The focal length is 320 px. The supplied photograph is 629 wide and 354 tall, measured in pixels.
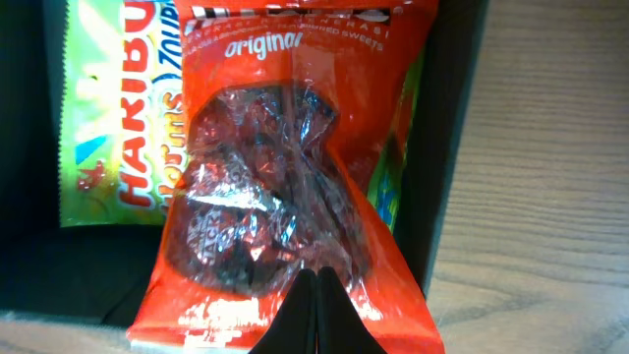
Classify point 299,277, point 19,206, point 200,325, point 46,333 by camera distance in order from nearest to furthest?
1. point 299,277
2. point 200,325
3. point 19,206
4. point 46,333

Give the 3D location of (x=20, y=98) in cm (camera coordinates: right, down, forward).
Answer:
(-14.5, -3.8, 15.7)

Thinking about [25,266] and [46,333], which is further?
[46,333]

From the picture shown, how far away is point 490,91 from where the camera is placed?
17.0cm

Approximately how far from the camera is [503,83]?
169 millimetres

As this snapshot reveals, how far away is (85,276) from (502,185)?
218 millimetres

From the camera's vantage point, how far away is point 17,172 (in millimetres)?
160

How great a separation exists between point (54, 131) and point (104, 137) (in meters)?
0.036

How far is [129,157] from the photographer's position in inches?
6.62

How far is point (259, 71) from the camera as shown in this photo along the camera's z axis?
12.3cm

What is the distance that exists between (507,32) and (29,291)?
9.82 inches

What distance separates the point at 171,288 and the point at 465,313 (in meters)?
0.179

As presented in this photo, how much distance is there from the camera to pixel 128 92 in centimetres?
15.9

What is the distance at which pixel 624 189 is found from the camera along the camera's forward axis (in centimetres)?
18.0

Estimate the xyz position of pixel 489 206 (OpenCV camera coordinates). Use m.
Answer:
(0.104, 0.018, 0.185)

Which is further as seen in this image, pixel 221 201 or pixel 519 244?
pixel 519 244

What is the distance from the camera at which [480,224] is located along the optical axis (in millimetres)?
188

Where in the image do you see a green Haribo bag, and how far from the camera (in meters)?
[103, 118], 0.163 meters
